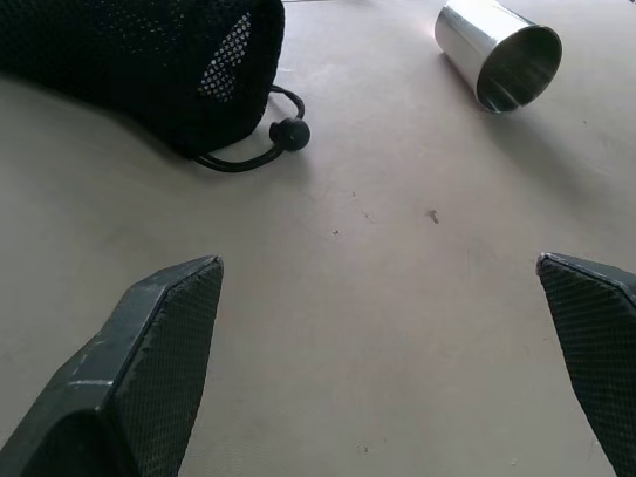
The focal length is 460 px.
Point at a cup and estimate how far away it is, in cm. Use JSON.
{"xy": [497, 52], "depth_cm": 27.2}
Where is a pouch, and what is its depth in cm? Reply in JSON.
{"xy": [125, 39], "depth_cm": 18.2}
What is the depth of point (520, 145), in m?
0.27
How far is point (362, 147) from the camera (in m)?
0.23
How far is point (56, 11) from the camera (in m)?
0.19
